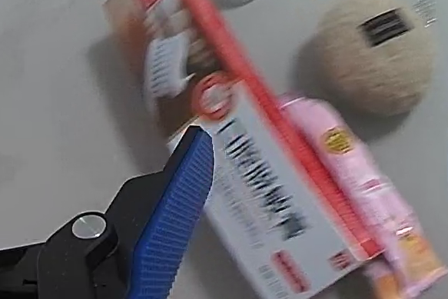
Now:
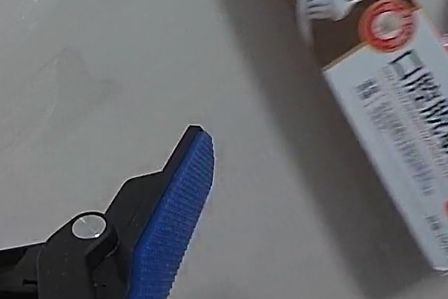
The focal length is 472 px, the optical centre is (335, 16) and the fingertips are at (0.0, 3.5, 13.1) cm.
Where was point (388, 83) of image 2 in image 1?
[217, 150]
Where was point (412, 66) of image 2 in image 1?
[235, 134]
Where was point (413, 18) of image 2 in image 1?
[234, 89]
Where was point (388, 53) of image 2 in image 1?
[216, 123]
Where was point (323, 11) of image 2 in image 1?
[164, 88]
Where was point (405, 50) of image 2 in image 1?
[229, 120]
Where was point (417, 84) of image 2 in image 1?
[240, 150]
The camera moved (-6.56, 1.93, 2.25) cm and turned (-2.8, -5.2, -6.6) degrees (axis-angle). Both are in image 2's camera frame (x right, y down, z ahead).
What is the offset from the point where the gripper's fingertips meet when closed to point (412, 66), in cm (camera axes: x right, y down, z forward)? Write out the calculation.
Match in image 1: (235, 134)
Lens distortion: small
Without the rotation = (235, 134) rotated by (2.8, 5.2, 6.6) degrees = (269, 99)
Disparity in x = 269 - 412 = -143 px
Pixels from centre = 269 - 335 = -66 px
Depth = (focal length * move right - pixels from centre * move ahead) / disparity = (472 * (-6.56) - (-66) * 2.25) / (-143) = (-3096.32 - (-148.5)) / (-143) = -2947.82 / (-143) = 20.6 cm
Right of the camera = (x - centre x) * depth / focal length = (412 - 335) * 20.6 / 472 = 3.4 cm
Down from the camera = (y - centre y) * depth / focal length = (66 - 16) * 20.6 / 472 = 2.2 cm
From the fingertips = (right, down, depth) - fingertips = (3.4, 2.2, 20.6) - (0.0, 3.5, 13.1) = (3.4, -1.3, 7.5) cm
Between the fingers? no
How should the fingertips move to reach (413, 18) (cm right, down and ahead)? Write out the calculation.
Match in image 1: (234, 89)
Lens distortion: small
Without the rotation = (234, 89) rotated by (2.8, 5.2, 6.6) degrees = (272, 55)
Disparity in x = 272 - 413 = -141 px
Pixels from centre = 272 - 335 = -63 px
Depth = (focal length * move right - pixels from centre * move ahead) / disparity = (472 * (-6.56) - (-63) * 2.25) / (-141) = (-3096.32 - (-141.75)) / (-141) = -2954.57 / (-141) = 21.0 cm
Right of the camera = (x - centre x) * depth / focal length = (413 - 335) * 21.0 / 472 = 3.5 cm
Down from the camera = (y - centre y) * depth / focal length = (18 - 16) * 21.0 / 472 = 0.1 cm
From the fingertips = (right, down, depth) - fingertips = (3.5, 0.1, 21.0) - (0.0, 3.5, 13.1) = (3.5, -3.4, 7.9) cm
Between the fingers? no
